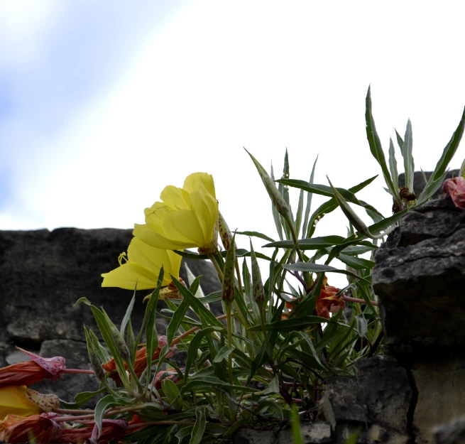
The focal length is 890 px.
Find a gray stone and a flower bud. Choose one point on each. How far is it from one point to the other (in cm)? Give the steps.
Gray stone: at (370, 396), depth ≈ 70.8 cm
Flower bud: at (229, 273), depth ≈ 69.7 cm
Gap across the image ≈ 14.9 cm
Depth gap = 70.8 - 69.7 = 1.1 cm
Straight-line distance = sqrt(gap across the image^2 + depth gap^2) = sqrt(14.9^2 + 1.1^2) = 14.9 cm
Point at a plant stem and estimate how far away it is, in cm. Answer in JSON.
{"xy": [230, 354], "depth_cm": 73.4}
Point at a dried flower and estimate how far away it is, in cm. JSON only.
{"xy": [140, 359], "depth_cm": 78.0}
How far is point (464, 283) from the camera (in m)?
0.642
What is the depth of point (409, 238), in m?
0.703
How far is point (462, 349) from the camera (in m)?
0.688
